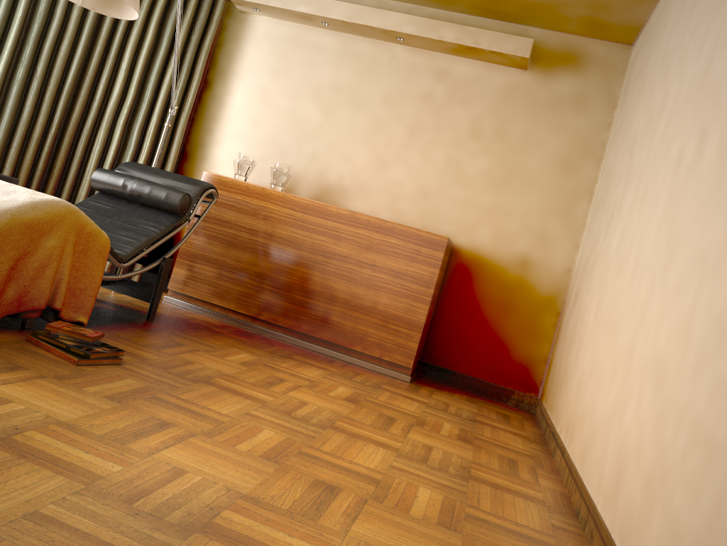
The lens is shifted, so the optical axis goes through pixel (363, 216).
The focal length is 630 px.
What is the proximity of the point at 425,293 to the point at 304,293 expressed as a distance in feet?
2.49

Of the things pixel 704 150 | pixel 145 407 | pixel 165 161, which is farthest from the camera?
pixel 165 161

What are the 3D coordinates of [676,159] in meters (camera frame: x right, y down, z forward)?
(1.04, -0.19, 2.08)

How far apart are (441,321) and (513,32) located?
2.04 metres

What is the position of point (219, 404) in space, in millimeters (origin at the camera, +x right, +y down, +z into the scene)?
(-496, 646, 2163)

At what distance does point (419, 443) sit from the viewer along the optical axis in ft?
7.95

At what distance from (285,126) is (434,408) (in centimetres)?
233

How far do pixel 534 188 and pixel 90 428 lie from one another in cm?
322

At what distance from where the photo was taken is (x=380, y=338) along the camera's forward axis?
378cm

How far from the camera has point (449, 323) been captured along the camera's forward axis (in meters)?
4.15

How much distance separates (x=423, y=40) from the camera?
14.0 feet

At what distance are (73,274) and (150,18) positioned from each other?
239cm

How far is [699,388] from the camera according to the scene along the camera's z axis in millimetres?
1326

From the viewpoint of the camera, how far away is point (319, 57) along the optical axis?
4579mm

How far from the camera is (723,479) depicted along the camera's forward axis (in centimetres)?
110

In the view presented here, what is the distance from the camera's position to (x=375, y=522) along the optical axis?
1546 mm

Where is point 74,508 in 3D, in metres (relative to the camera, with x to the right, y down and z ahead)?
(-0.55, 0.56, 1.20)

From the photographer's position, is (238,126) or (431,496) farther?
(238,126)

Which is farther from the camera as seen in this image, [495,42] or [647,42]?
[495,42]

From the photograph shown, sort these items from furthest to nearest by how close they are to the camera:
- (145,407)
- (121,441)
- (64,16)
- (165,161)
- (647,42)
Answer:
(165,161) > (64,16) > (647,42) > (145,407) > (121,441)

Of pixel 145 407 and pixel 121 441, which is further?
pixel 145 407

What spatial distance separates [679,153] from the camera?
2.07m

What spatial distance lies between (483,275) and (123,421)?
282 cm
